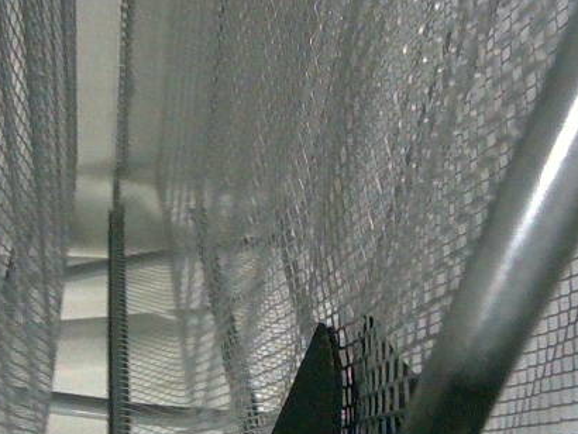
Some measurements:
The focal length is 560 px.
Tell me if the spot at x=547, y=144 is nearer to the camera than 10 cm. Return a boolean. -> True
How far is it from the spot at x=392, y=419 over to the spot at x=429, y=405? [centimeters] Reply in plain English. -> Somewhere around 0.6 cm.
Report the depth value at the spot at x=392, y=419. [centimeters] Reply in plain English. -> About 7.6 cm.
The spot at x=429, y=405 is less than 5.7 cm from camera, true? Return a boolean. -> False
For this image, determine the depth of the spot at x=477, y=341. [centimeters] Reply in plain English. -> It's roughly 7.8 cm from the lens.
If you stretched a string from the spot at x=322, y=422 straight to the spot at x=447, y=333, how long would it be? [centimeters] Reply in plain English. -> They're about 2.2 cm apart.
